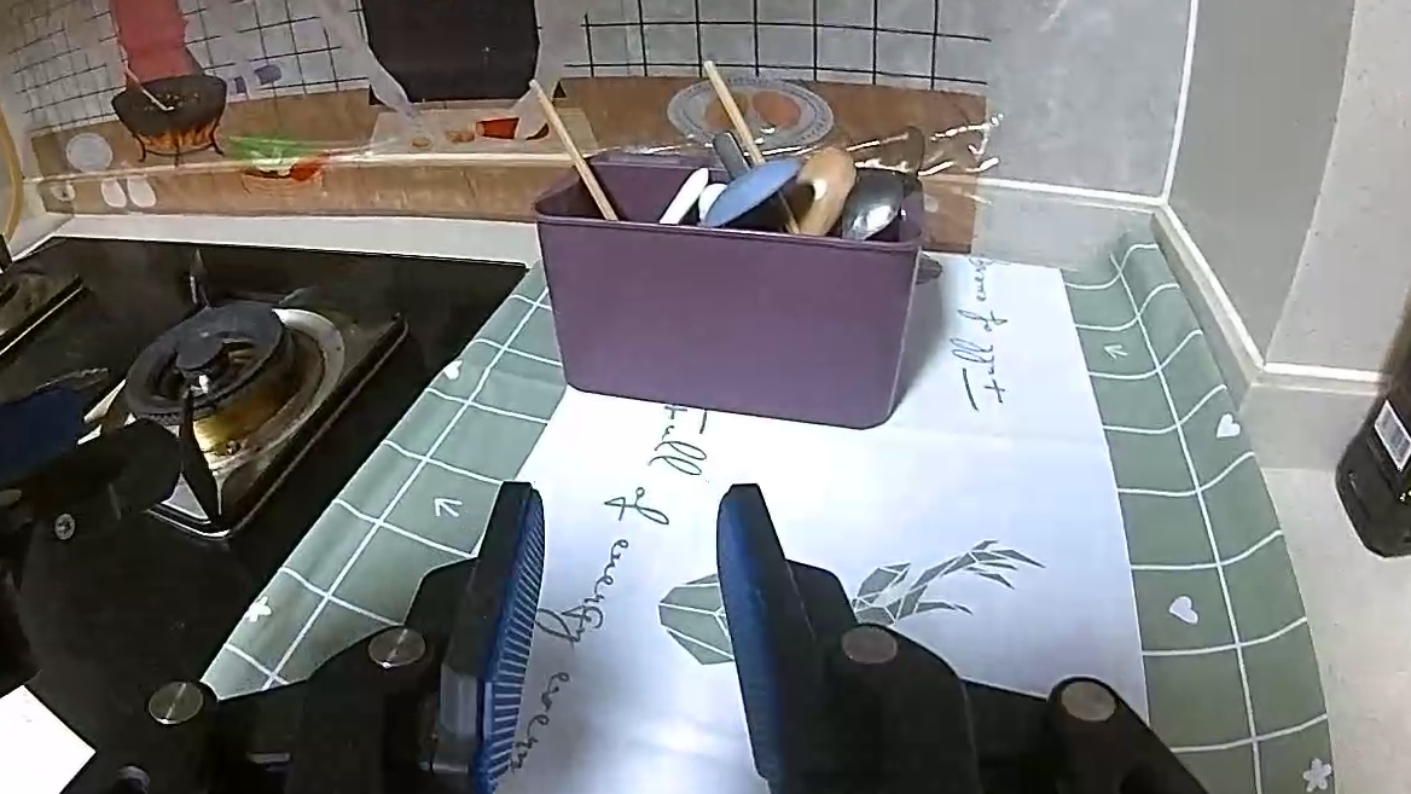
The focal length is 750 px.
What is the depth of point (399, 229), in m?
0.624
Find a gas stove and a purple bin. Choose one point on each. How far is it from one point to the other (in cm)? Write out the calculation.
Gas stove: at (291, 359), depth: about 43.2 cm
Purple bin: at (680, 316), depth: about 36.6 cm
Gap in the image plane: about 23.7 cm
Depth gap = 43.2 - 36.6 = 6.6 cm
Total distance = sqrt(gap in the image plane^2 + depth gap^2) = sqrt(23.7^2 + 6.6^2) = 24.6 cm
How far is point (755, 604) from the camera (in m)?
0.093
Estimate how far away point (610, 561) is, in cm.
31.6
